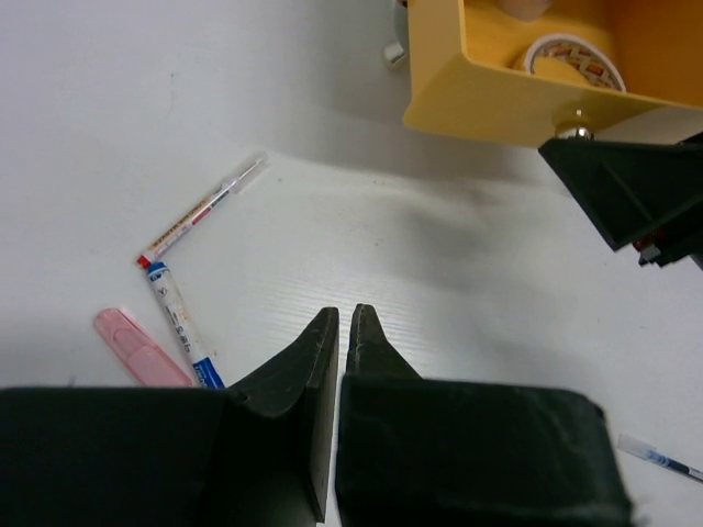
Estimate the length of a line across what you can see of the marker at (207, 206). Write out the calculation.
Physical size: about 13.6 cm
Edges: (140, 266), (266, 154)
Apparent size = sqrt((266 - 140)^2 + (266 - 154)^2) = 169 px
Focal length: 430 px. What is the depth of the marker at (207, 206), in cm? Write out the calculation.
Distance = focal length * physical size / apparent size = 430 * 13.6 / 169 = 34.6 cm
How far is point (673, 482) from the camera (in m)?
0.435
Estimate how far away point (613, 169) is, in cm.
24.4
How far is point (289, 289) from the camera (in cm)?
35.5
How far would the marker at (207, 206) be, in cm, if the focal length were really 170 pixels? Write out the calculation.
Distance = focal length * physical size / apparent size = 170 * 13.6 / 169 = 13.7 cm
